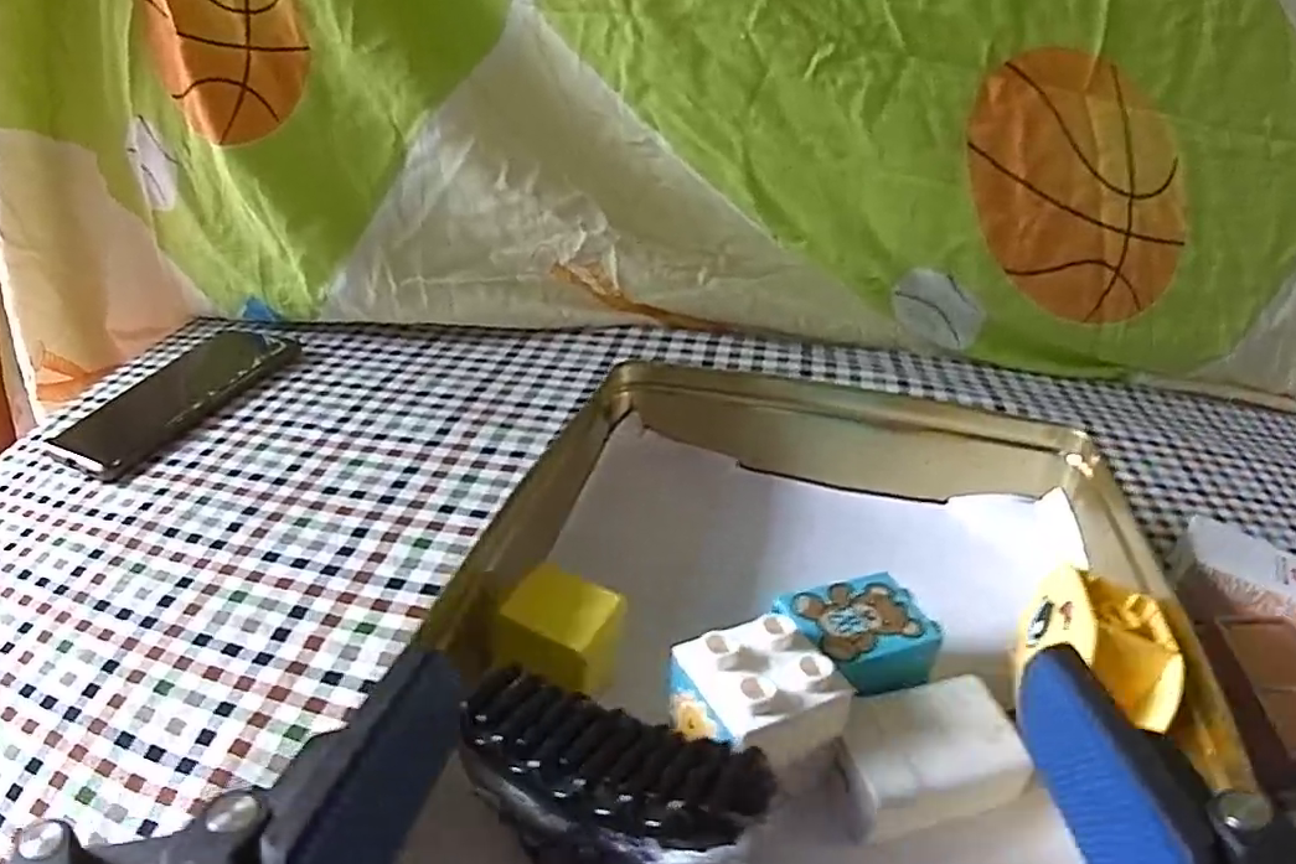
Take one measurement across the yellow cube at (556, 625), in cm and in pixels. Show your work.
Physical size ~ 3.3 cm
Edge pixels: (497, 606), (616, 645)
Apparent size = sqrt((616 - 497)**2 + (645 - 606)**2) = 125 px
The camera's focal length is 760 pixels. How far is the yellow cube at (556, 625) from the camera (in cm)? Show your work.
Depth = focal length * physical size / apparent size = 760 * 3.3 / 125 = 20.1 cm
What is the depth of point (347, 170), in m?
0.372
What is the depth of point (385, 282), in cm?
40.3
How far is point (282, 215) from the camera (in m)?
0.365
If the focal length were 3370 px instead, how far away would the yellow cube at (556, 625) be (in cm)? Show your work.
Depth = focal length * physical size / apparent size = 3370 * 3.3 / 125 = 89.0 cm
